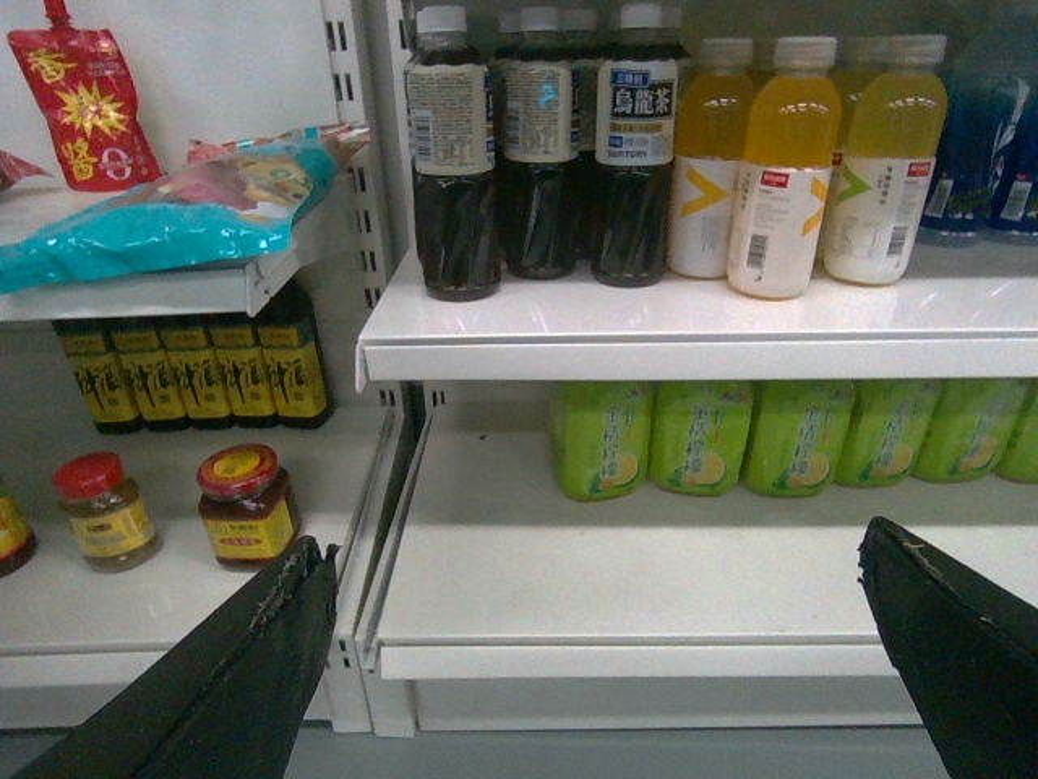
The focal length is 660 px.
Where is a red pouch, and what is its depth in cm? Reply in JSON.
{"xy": [83, 96], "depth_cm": 66.4}
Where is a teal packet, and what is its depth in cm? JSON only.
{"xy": [161, 211], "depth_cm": 43.5}
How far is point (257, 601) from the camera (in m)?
0.081
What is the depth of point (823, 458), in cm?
69.4
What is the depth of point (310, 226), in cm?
58.5
